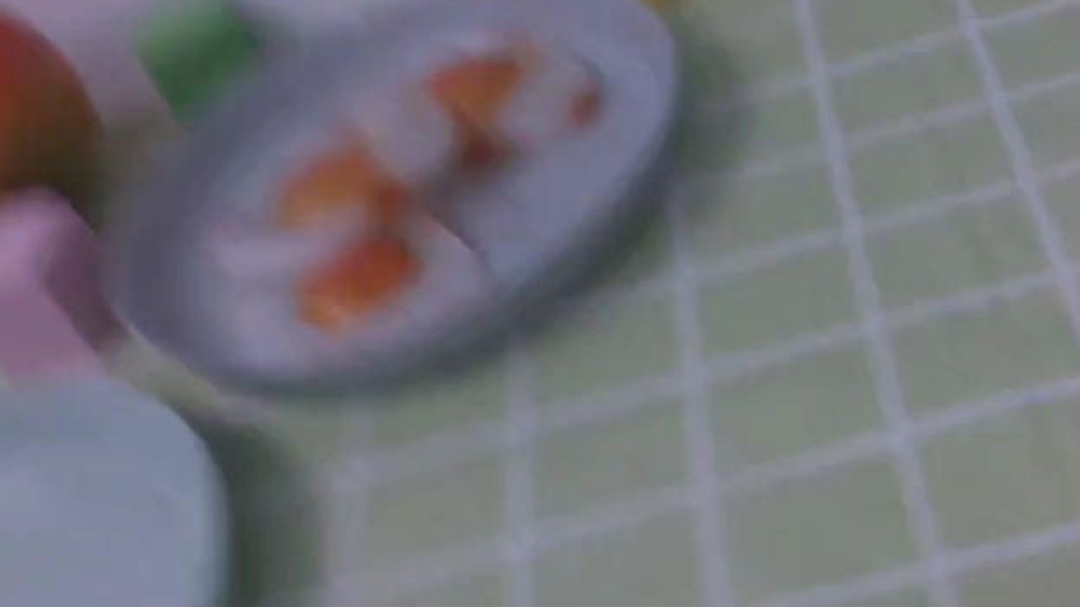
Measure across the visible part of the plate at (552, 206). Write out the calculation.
Actual size ≈ 17.9 cm
Edge pixels: (130, 327), (673, 55)
Size in pixels = √((673 − 130)² + (327 − 55)²) = 607 px
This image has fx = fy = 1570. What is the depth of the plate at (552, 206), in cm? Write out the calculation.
Depth = focal length × actual size / size in pixels = 1570 × 17.9 / 607 = 46.3 cm
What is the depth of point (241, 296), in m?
0.470
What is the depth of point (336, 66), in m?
0.549
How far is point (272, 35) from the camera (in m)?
0.588
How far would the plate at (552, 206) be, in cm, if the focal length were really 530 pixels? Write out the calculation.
Depth = focal length × actual size / size in pixels = 530 × 17.9 / 607 = 15.6 cm
